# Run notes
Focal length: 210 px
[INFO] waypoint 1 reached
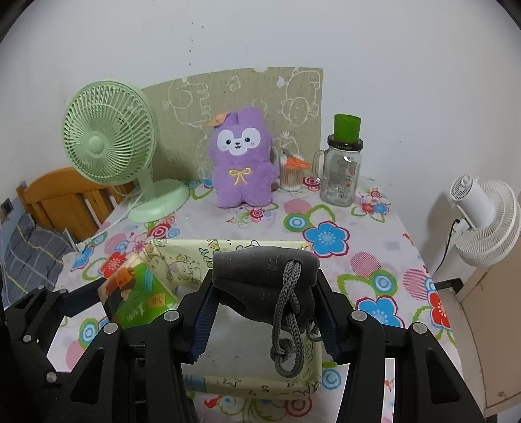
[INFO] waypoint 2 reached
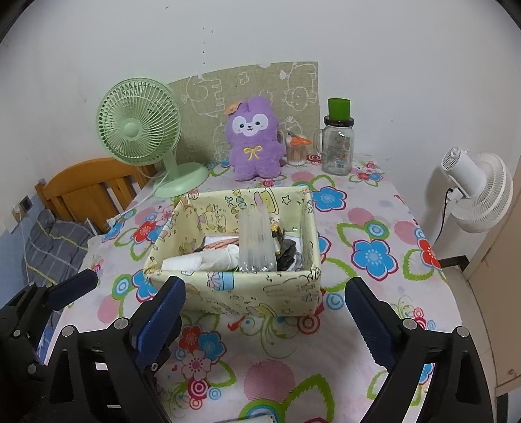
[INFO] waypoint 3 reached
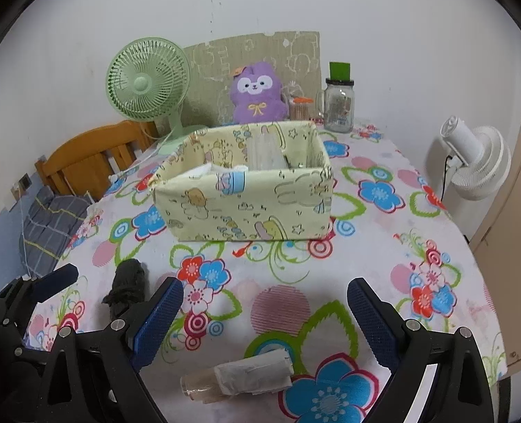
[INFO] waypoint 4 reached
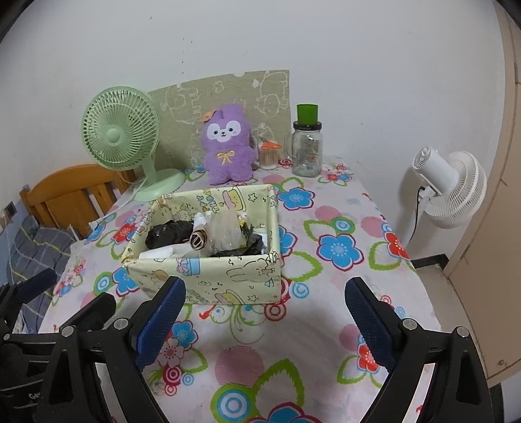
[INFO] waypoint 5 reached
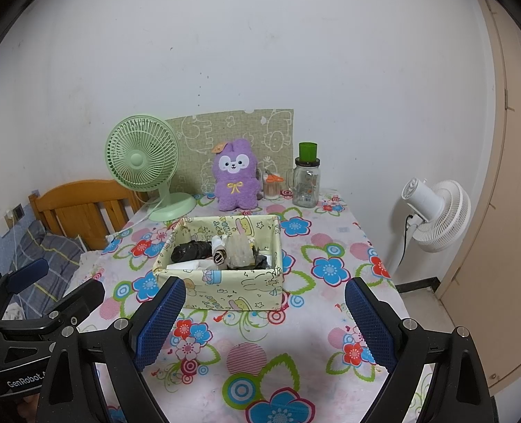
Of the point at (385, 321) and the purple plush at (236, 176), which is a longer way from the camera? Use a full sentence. Between the point at (385, 321) and the purple plush at (236, 176), the one lying at greater depth is the purple plush at (236, 176).
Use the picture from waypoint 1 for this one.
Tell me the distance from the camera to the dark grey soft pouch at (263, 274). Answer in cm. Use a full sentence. The depth of the dark grey soft pouch at (263, 274) is 8.8 cm.
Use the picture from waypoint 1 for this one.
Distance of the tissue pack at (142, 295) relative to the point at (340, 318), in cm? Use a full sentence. The segment joining the point at (340, 318) and the tissue pack at (142, 295) has a length of 12.3 cm.
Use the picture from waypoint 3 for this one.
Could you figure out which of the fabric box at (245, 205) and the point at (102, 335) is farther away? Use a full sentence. Of the fabric box at (245, 205) and the point at (102, 335), the more distant from the viewpoint is the fabric box at (245, 205).
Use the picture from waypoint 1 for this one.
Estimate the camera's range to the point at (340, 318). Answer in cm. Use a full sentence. The estimated depth of the point at (340, 318) from the camera is 6.9 cm.
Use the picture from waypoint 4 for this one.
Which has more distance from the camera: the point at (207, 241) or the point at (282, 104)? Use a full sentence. Out of the point at (282, 104) and the point at (207, 241), the one further from the camera is the point at (282, 104).
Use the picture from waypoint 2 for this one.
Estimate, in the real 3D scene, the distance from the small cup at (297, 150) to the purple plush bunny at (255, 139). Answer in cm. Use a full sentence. In the real scene, the small cup at (297, 150) and the purple plush bunny at (255, 139) are separated by 11.6 cm, point to point.
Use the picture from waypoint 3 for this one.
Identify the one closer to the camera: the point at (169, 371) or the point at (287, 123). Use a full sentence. Between the point at (169, 371) and the point at (287, 123), the one more in the foreground is the point at (169, 371).
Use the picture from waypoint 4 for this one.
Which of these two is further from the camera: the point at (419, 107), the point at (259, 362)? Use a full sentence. Of the point at (419, 107) and the point at (259, 362), the more distant from the viewpoint is the point at (419, 107).
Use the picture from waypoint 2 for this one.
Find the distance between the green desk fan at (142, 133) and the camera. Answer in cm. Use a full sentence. The green desk fan at (142, 133) lies at roughly 38.1 cm from the camera.
